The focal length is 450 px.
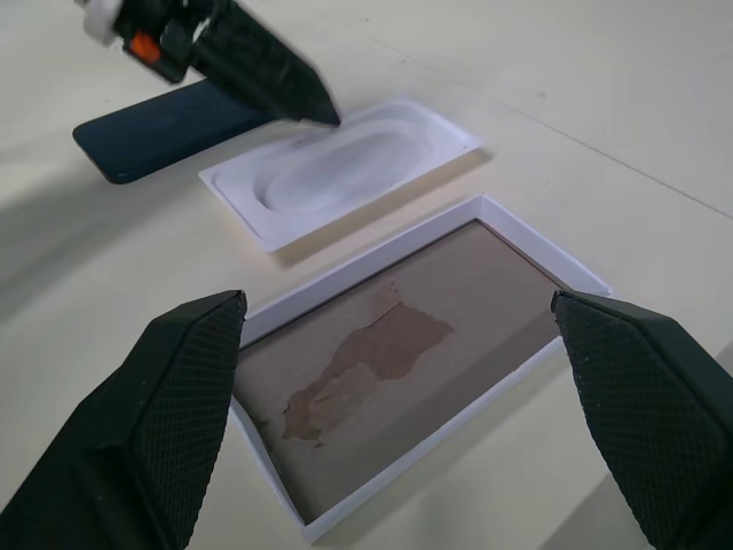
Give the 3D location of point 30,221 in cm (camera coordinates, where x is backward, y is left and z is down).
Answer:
(-27.1, 20.0, -3.2)

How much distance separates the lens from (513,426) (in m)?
0.172

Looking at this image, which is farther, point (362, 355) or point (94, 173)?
point (94, 173)

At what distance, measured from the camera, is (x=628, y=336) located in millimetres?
75

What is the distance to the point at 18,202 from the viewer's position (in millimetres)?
285

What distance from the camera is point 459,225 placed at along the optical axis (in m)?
0.246

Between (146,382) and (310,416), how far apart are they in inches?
4.93

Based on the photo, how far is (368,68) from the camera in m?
0.368

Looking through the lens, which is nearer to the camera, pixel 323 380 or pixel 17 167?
pixel 323 380

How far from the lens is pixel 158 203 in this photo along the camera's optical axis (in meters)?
0.274

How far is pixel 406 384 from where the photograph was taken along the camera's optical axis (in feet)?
0.618

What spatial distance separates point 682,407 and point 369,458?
0.125 meters

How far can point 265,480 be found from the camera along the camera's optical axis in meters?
0.165

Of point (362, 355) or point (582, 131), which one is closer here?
point (362, 355)

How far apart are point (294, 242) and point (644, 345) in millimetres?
194

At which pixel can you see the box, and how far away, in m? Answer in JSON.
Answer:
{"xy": [400, 345], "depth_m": 0.201}

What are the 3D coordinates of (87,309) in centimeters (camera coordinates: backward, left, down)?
(-22.4, 13.7, 1.8)

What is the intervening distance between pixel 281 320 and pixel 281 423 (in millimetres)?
50
